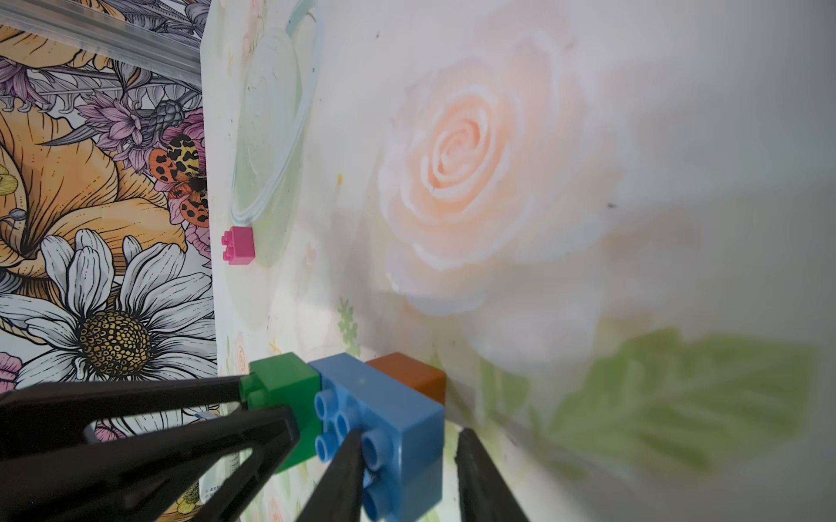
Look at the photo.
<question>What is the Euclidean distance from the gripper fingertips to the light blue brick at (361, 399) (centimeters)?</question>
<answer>2.1 cm</answer>
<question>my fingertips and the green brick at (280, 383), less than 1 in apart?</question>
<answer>no</answer>
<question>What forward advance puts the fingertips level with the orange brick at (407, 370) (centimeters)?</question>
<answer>3.2 cm</answer>
